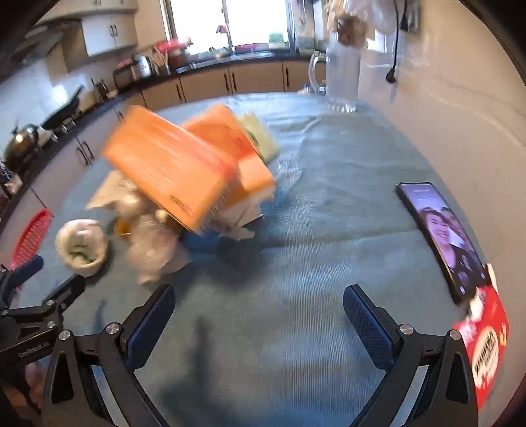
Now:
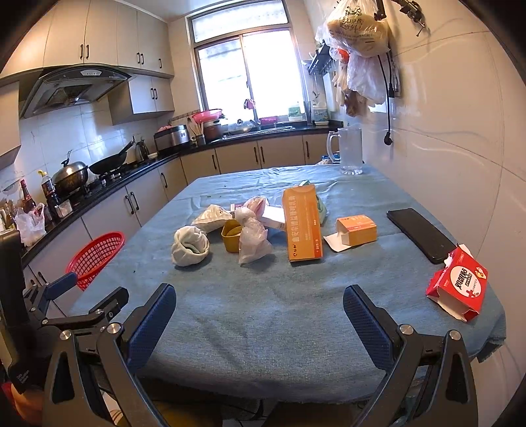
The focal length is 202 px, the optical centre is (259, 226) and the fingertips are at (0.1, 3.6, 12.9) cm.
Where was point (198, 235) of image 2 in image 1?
[85, 234]
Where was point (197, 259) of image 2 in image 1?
[88, 272]
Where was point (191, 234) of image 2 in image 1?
[75, 235]
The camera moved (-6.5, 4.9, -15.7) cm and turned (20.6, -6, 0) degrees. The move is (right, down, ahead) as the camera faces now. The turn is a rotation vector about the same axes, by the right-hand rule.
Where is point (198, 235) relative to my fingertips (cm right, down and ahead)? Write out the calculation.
Same point in image 1: (85, 234)
Lens distortion: too large to triangulate
Depth ≈ 31.1 cm
Right of the camera ≈ -9.7 cm
Down from the camera ≈ 1.3 cm
Offset = (right, down, depth) − fingertips = (-9.7, 1.3, 31.1) − (0.1, 3.6, 12.9) = (-9.8, -2.3, 18.2) cm
Between the fingers? no
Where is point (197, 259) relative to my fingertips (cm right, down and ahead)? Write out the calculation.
Same point in image 1: (88, 272)
Lens distortion: too large to triangulate
Depth ≈ 29.8 cm
Right of the camera ≈ -9.5 cm
Down from the camera ≈ 5.1 cm
Offset = (right, down, depth) − fingertips = (-9.5, 5.1, 29.8) − (0.1, 3.6, 12.9) = (-9.6, 1.5, 16.9) cm
Between the fingers? no
